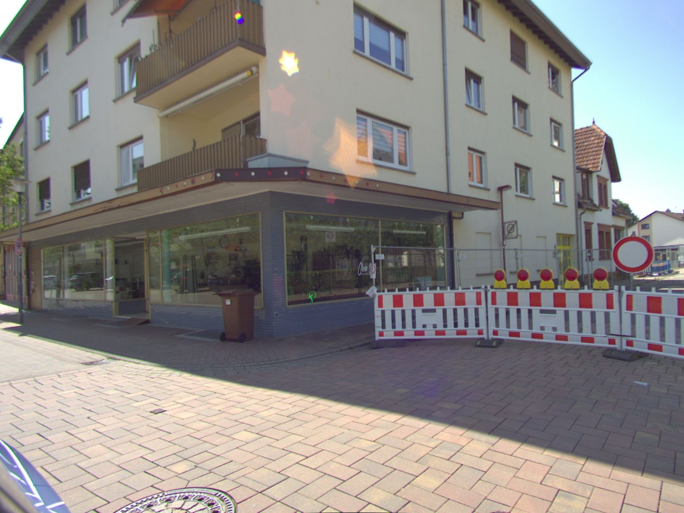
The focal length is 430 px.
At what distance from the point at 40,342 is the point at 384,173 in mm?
9670

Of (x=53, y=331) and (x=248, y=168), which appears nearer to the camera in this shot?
(x=248, y=168)

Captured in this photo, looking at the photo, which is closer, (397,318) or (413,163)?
(397,318)

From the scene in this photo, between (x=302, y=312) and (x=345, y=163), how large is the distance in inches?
152

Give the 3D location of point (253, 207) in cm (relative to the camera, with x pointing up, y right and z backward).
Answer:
(107, -196, -959)

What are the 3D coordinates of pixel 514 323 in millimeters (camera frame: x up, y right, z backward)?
(-1686, 4490, -10891)

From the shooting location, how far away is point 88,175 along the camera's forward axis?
51.6 feet

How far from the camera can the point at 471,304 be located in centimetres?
804

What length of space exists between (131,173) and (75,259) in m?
8.60

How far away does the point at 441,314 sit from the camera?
12.1m

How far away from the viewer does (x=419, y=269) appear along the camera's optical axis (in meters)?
14.2

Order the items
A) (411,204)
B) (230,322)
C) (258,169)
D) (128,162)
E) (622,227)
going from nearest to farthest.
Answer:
(258,169) → (230,322) → (411,204) → (128,162) → (622,227)

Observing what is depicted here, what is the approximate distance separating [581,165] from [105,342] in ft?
86.2

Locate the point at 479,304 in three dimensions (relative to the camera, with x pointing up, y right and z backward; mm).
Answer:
(-893, 2625, -8021)

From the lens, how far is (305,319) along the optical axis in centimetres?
979

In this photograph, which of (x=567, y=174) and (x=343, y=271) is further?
(x=567, y=174)

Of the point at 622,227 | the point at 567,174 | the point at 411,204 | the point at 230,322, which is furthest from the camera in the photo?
the point at 622,227

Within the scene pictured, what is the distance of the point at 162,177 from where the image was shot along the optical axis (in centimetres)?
1096

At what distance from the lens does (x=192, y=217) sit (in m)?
11.2

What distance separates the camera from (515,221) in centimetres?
1581

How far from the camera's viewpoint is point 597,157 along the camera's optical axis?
24.9m

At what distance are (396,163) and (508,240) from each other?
7214 millimetres

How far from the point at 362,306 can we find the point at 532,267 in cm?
1081
